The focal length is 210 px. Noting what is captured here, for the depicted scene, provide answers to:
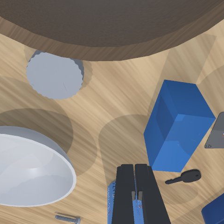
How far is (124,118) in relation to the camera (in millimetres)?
203

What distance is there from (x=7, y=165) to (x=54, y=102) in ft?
0.353

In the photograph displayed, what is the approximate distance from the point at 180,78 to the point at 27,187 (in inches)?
8.07

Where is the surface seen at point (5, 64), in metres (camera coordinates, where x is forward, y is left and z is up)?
(0.164, 0.082, 0.037)

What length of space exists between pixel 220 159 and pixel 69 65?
0.687ft

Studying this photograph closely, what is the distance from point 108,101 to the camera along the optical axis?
0.622ft

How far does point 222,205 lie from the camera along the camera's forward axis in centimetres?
29.9

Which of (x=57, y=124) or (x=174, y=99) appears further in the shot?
(x=57, y=124)

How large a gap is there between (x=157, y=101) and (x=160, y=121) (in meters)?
0.022

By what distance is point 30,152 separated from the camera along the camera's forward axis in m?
0.227

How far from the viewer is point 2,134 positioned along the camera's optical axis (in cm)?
16.3

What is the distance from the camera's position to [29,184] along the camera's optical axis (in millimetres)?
245

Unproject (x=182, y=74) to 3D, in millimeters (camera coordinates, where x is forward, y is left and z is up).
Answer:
(173, -58, 31)

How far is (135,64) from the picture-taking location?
166 mm

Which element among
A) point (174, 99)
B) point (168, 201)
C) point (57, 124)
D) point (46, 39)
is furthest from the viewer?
point (168, 201)

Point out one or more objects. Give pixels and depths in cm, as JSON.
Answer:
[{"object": "cap", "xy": [54, 75], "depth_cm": 15.6}, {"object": "bolt", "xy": [68, 219], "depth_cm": 33.0}, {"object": "key", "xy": [186, 177], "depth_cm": 26.8}, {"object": "bowl", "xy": [17, 167], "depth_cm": 24.3}, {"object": "block", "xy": [176, 126], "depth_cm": 14.9}]

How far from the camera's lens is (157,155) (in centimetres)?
17.1
